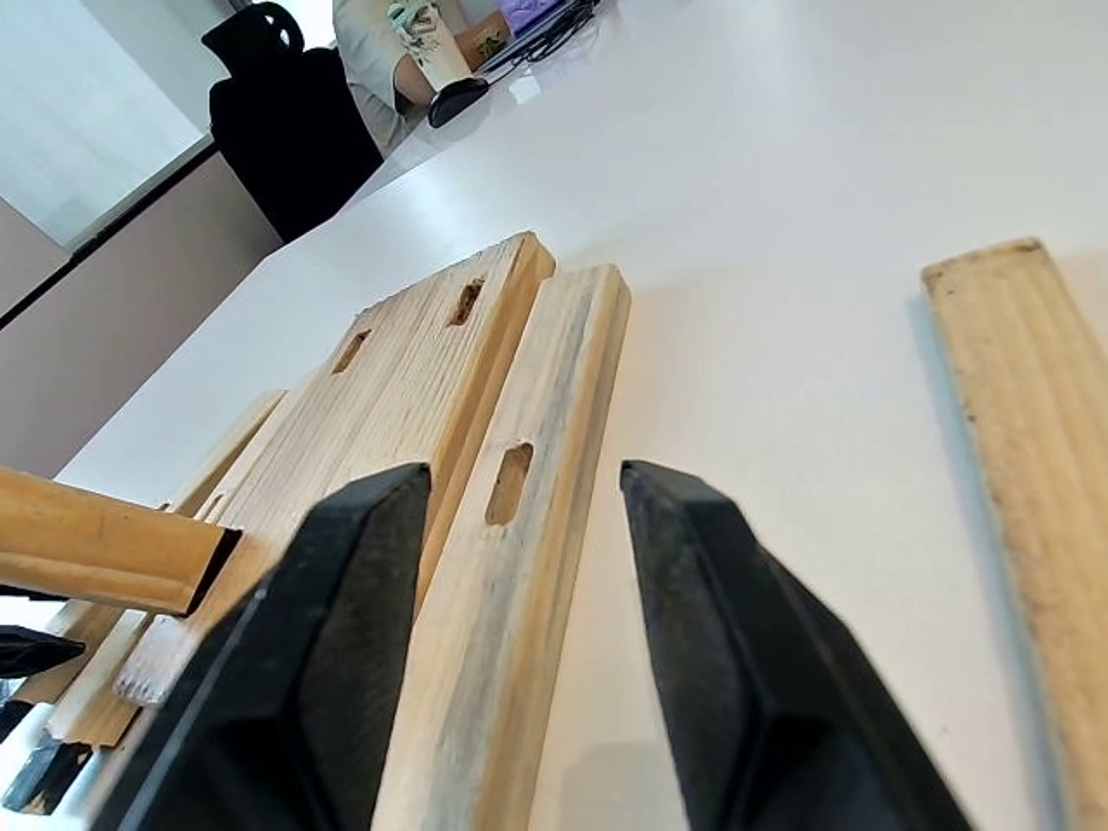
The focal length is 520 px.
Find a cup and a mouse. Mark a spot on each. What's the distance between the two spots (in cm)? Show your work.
Cup: at (421, 30), depth ~ 80.8 cm
Mouse: at (456, 96), depth ~ 73.8 cm
Gap across the image ~ 16.3 cm
Depth gap = 80.8 - 73.8 = 7.0 cm
Distance = sqrt(gap across the image**2 + depth gap**2) = sqrt(16.3**2 + 7.0**2) = 17.7 cm
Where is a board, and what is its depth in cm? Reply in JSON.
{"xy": [490, 627], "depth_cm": 12.1}
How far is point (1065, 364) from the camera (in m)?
0.101
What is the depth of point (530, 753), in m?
0.111
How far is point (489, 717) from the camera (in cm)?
10.7
